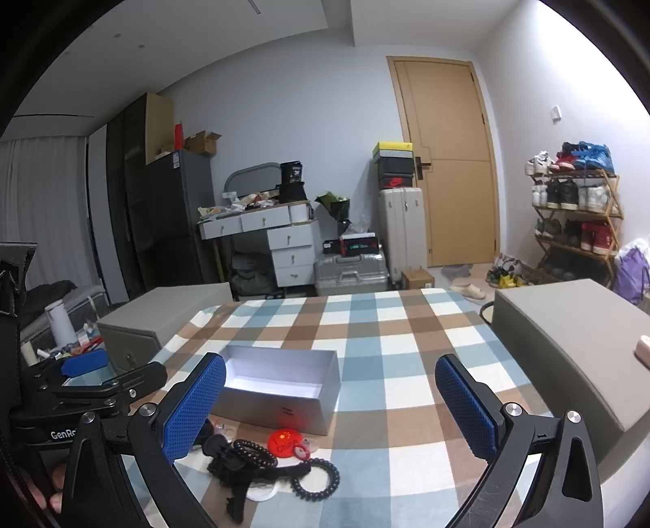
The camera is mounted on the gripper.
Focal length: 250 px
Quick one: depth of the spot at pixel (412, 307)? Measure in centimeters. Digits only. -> 56.4
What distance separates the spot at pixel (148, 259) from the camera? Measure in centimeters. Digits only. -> 204.0
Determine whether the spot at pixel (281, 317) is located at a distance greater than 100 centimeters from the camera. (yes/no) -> no
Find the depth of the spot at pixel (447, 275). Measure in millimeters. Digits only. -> 2002
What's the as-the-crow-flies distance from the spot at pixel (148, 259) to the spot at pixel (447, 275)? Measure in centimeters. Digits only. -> 286.7
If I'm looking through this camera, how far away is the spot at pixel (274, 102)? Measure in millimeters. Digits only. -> 1888
